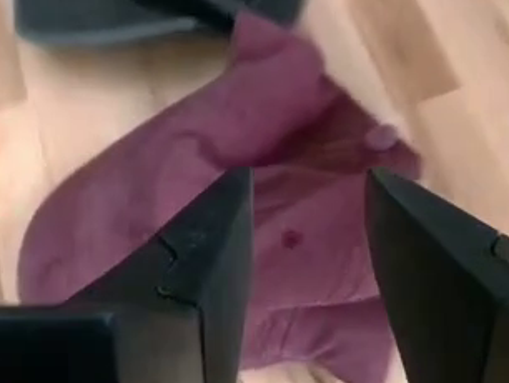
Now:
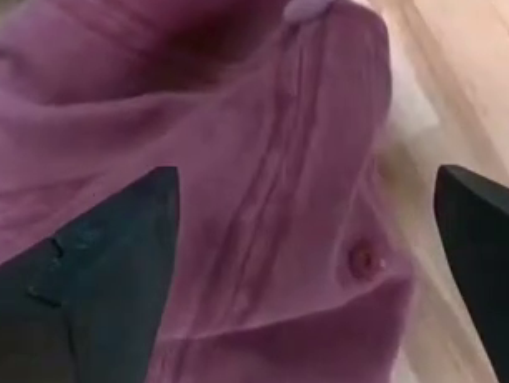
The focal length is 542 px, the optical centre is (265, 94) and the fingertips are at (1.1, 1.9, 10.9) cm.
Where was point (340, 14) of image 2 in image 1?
[404, 151]
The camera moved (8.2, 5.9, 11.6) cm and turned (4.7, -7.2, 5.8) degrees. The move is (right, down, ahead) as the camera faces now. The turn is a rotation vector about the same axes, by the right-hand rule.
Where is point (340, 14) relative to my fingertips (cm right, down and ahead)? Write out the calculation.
Match in image 1: (404, 151)
Lens distortion: small
Corrected for the turn = (404, 151) rotated by (-4.7, 7.2, -5.8) degrees = (489, 181)
Shift in y = 181 - 14 = 167 px
Pixels from centre = 181 - 94 = 87 px
Depth = (focal length * move down - pixels from centre * move ahead) / shift = (542 * 5.9 - 87 * 11.6) / 167 = (3197.8 - 1009.2) / 167 = 2188.6 / 167 = 13.1 cm
Right of the camera = (x - centre x) * depth / focal length = (340 - 265) * 13.1 / 542 = 1.8 cm
Down from the camera = (y - centre y) * depth / focal length = (14 - 94) * 13.1 / 542 = -1.9 cm
From the fingertips = (right, down, depth) - fingertips = (1.8, -1.9, 13.1) - (1.1, 1.9, 10.9) = (0.7, -3.8, 2.2) cm
Between the fingers? no
